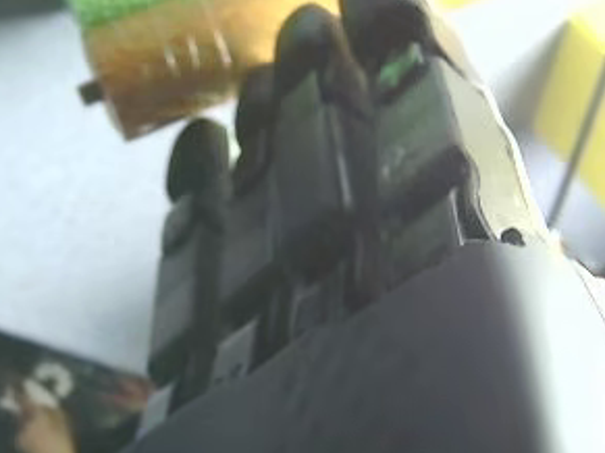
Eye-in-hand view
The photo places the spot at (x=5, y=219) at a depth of 313 millimetres.
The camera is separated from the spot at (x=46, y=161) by 298 millimetres.
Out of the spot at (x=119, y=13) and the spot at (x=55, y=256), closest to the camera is the spot at (x=119, y=13).
